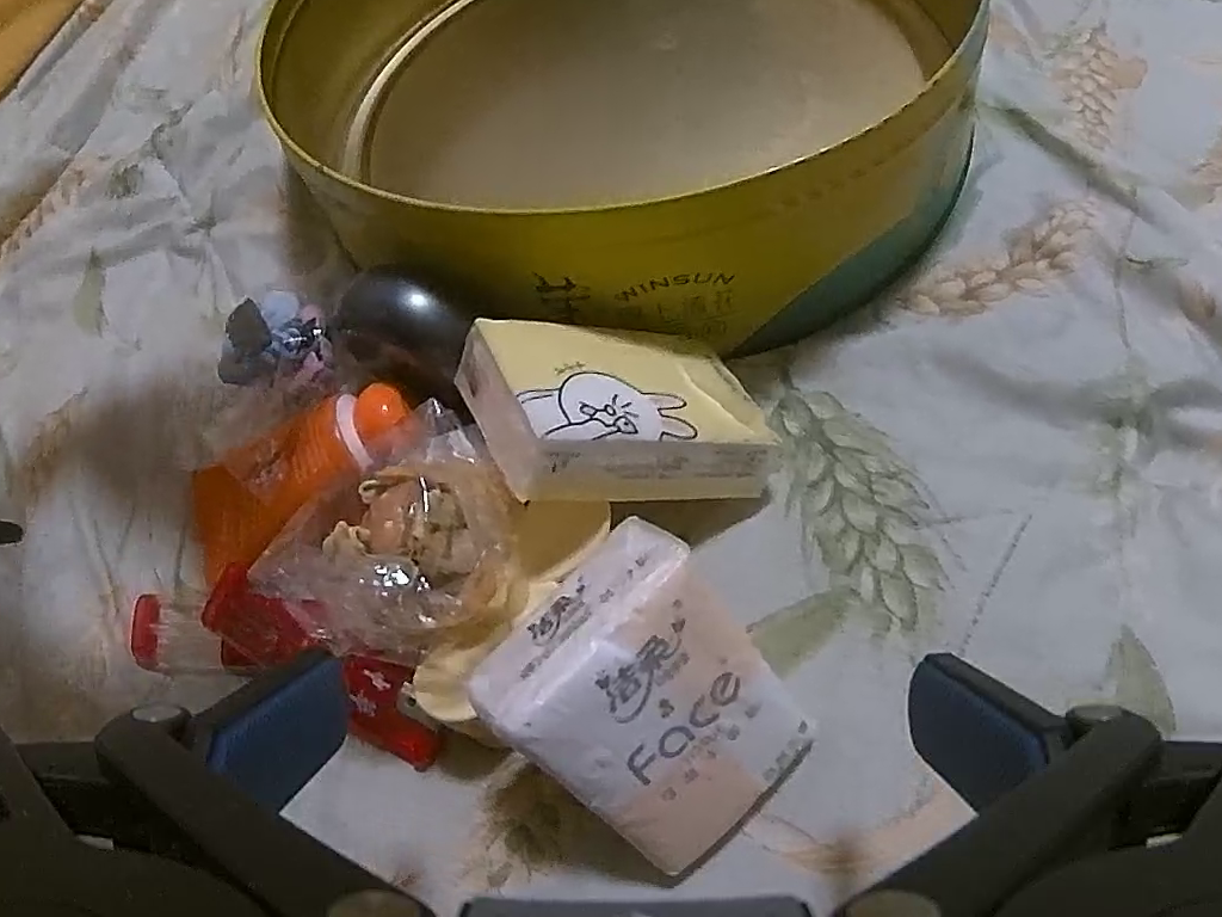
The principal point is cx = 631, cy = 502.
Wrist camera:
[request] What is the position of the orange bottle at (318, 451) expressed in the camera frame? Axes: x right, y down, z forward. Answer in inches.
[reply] -3.8, 0.1, 10.3
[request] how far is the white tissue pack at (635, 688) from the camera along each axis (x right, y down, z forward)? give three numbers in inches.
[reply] 0.0, 2.0, 7.1
